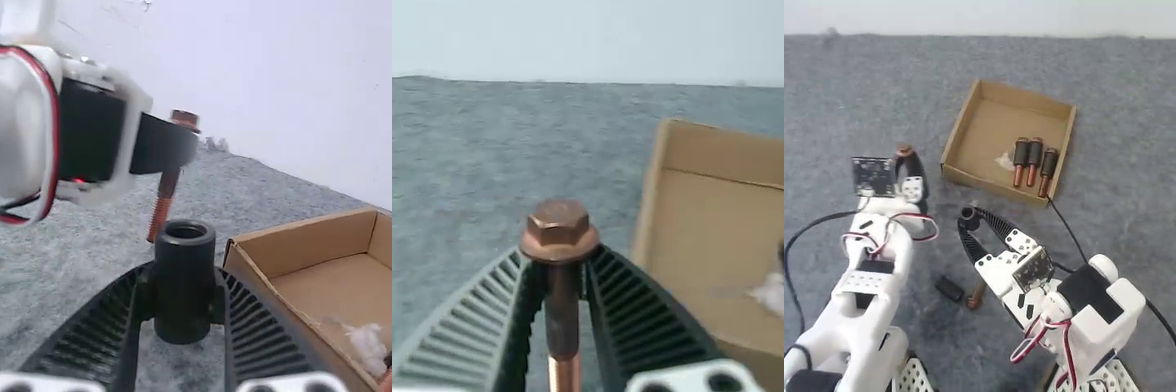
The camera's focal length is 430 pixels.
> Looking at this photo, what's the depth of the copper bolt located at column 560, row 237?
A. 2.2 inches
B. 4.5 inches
B
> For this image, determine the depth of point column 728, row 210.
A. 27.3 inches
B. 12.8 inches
B
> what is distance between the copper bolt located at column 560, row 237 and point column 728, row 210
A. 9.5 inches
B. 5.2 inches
A
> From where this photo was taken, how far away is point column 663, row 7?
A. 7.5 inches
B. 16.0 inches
B
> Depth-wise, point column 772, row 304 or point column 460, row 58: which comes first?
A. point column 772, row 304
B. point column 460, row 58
A
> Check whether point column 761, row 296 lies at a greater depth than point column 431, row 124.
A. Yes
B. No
B
